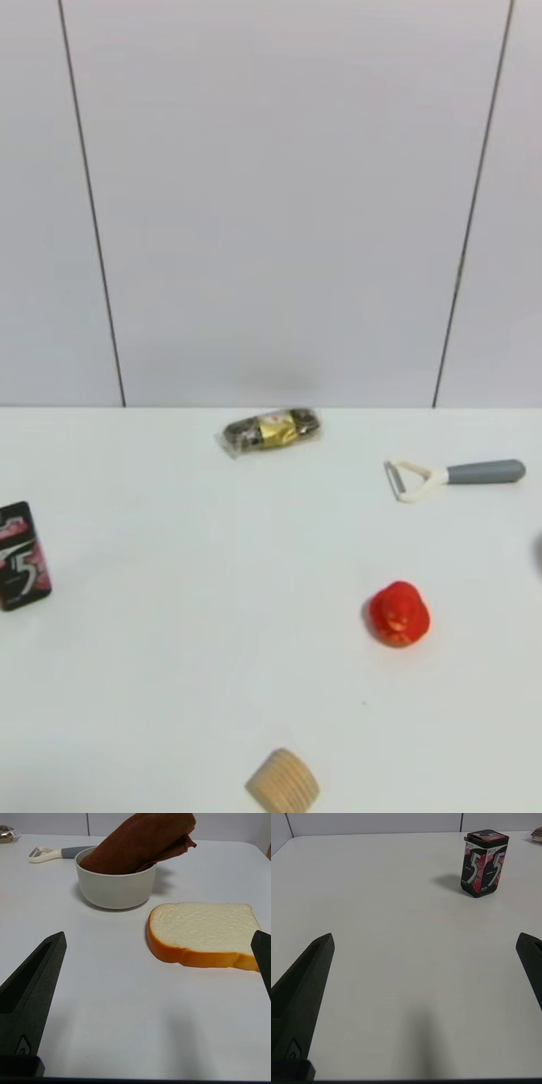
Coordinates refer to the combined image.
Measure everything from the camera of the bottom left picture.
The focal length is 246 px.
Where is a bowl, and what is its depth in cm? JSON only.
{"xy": [115, 889], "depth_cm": 31.1}
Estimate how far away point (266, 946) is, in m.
0.111
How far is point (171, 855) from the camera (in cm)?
32.3
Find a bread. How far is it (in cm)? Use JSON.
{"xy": [201, 934], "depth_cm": 27.4}
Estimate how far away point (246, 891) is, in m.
0.403
